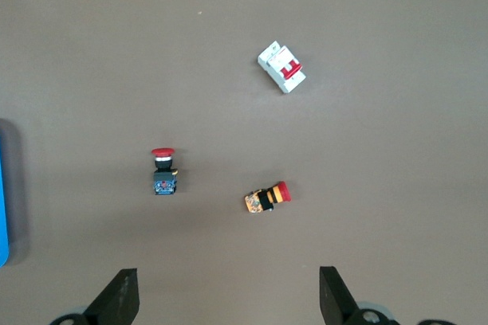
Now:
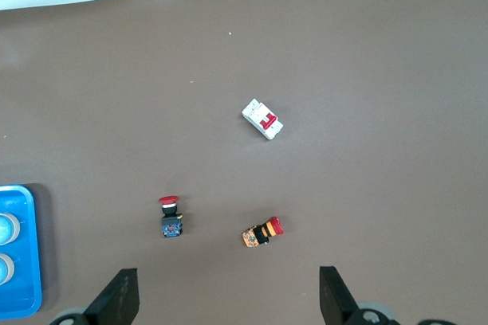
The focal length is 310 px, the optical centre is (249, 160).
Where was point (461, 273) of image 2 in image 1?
[469, 256]
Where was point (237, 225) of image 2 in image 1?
[239, 187]
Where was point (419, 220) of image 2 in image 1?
[436, 198]
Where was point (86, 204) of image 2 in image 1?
[64, 148]
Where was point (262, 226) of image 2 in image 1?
[268, 191]
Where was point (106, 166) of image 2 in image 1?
[90, 105]
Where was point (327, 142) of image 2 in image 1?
[350, 103]
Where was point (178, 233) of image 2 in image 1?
[171, 191]
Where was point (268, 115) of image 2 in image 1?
[291, 63]
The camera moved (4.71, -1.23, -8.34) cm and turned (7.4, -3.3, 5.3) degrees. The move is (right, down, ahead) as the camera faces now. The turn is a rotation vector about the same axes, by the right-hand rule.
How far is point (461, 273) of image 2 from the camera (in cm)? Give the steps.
In image 1: (469, 256)
Lens distortion: small
Without the rotation = (469, 256) rotated by (-7.4, 3.3, -5.3) degrees = (519, 283)
Disparity in x = 519 - 461 = 58 px
Pixels from centre = 519 - 249 = 270 px
Depth = (focal length · move right - pixels from centre · move ahead) / disparity = (310 · 4.71 - 270 · (-8.34)) / 58 = (1460.1 - (-2251.8)) / 58 = 3711.9 / 58 = 64.0 cm
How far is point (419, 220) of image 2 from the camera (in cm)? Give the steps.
In image 1: (436, 198)
Lens distortion: small
Without the rotation = (436, 198) rotated by (-7.4, 3.3, -5.3) degrees = (471, 222)
Disparity in x = 471 - 419 = 52 px
Pixels from centre = 471 - 249 = 222 px
Depth = (focal length · move right - pixels from centre · move ahead) / disparity = (310 · 4.71 - 222 · (-8.34)) / 52 = (1460.1 - (-1851.48)) / 52 = 3311.58 / 52 = 63.7 cm
